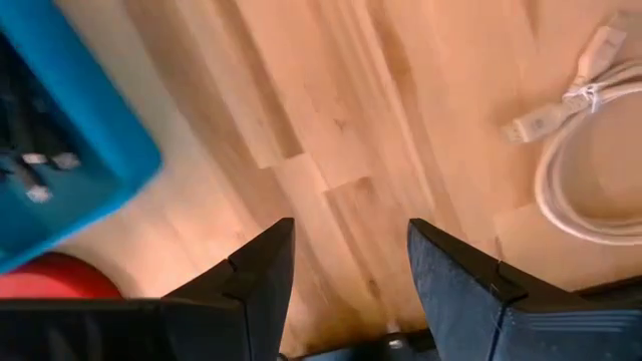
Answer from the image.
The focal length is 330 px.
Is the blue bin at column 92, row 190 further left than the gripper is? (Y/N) Y.
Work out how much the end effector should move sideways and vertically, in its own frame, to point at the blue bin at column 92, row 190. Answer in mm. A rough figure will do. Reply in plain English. Move the gripper 235 millimetres left and 57 millimetres down.
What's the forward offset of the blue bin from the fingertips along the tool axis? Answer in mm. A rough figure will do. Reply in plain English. Approx. 193 millimetres.
